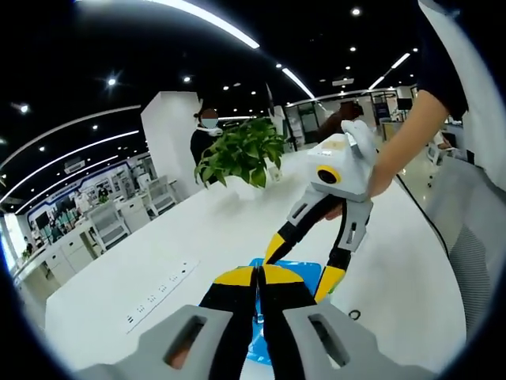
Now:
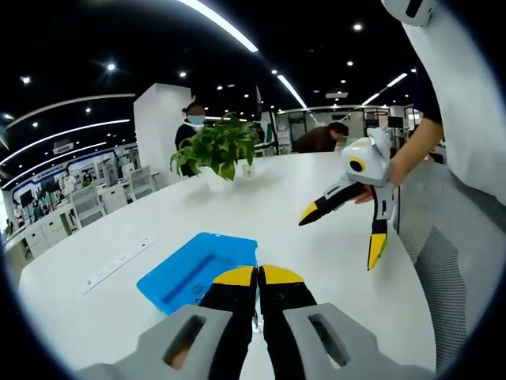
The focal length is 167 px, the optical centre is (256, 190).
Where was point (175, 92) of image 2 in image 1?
[182, 98]
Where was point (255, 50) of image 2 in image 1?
[257, 46]
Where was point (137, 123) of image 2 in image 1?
[147, 133]
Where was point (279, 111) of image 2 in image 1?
[287, 104]
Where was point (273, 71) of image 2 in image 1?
[278, 65]
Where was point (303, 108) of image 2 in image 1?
[312, 99]
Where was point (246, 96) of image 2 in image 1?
[253, 93]
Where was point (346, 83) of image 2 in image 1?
[351, 69]
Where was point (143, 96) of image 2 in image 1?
[149, 106]
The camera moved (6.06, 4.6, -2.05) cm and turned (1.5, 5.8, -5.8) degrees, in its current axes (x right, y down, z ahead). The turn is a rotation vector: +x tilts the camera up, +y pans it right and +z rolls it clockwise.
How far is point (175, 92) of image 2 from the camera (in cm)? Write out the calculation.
Match in image 1: (182, 98)
Lens distortion: too large to triangulate
Depth by eye: about 284.8 cm
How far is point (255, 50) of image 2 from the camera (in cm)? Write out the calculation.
Match in image 1: (257, 46)
Lens distortion: too large to triangulate
Depth by eye: about 204.1 cm
